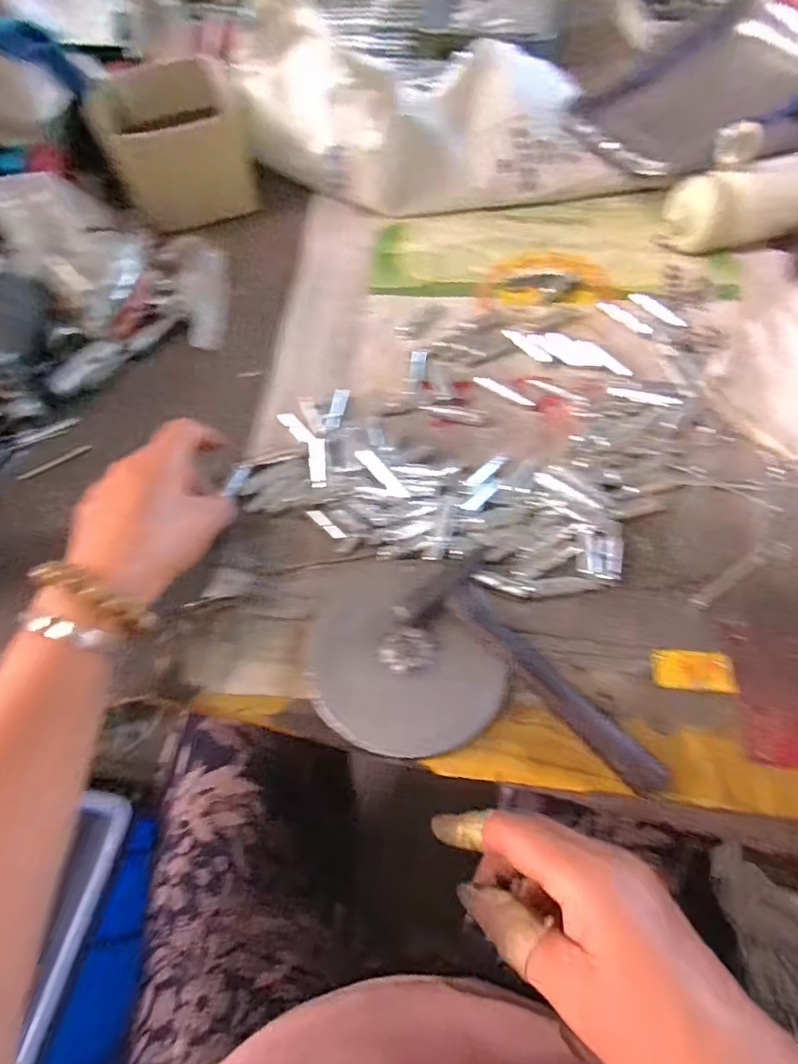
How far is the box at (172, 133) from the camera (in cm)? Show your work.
Edges: (151, 61), (198, 229)
Actual span parallel to the image plane ~ 20.2 cm
Span in pixels = sqrt((198 - 151)**2 + (229 - 61)**2) = 174 px
Focal length ~ 540 px
Depth = focal length * actual span / span in pixels = 540 * 20.2 / 174 = 62.7 cm
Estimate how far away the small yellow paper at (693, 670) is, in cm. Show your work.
Edges: (650, 670), (735, 675)
Actual span parallel to the image plane ~ 5.4 cm
Span in pixels = sqrt((735 - 650)**2 + (675 - 670)**2) = 85 px
Depth = focal length * actual span / span in pixels = 540 * 5.4 / 85 = 34.3 cm
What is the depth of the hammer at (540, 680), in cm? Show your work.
Edges: (451, 561), (649, 796)
Actual span parallel to the image plane ~ 19.0 cm
Span in pixels = sqrt((649 - 451)**2 + (796 - 561)**2) = 307 px
Depth = focal length * actual span / span in pixels = 540 * 19.0 / 307 = 33.4 cm
